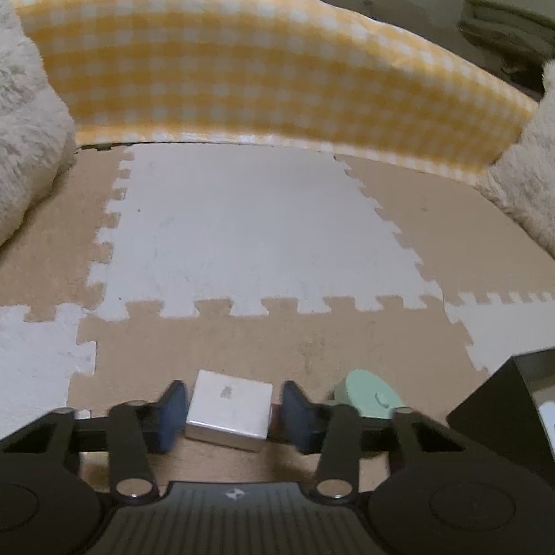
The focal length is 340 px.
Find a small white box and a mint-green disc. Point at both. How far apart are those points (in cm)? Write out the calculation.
Small white box: at (230, 410), depth ~ 16.0 cm
Mint-green disc: at (369, 398), depth ~ 16.5 cm
Difference in the image plane ~ 7.3 cm
Depth difference = 16.5 - 16.0 = 0.5 cm
Distance = sqrt(difference in the image plane**2 + depth difference**2) = sqrt(7.3**2 + 0.5**2) = 7.3 cm
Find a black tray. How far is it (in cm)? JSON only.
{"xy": [507, 401], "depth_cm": 13.4}
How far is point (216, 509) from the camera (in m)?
0.055
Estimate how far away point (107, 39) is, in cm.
27.5
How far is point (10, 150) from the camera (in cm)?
20.6
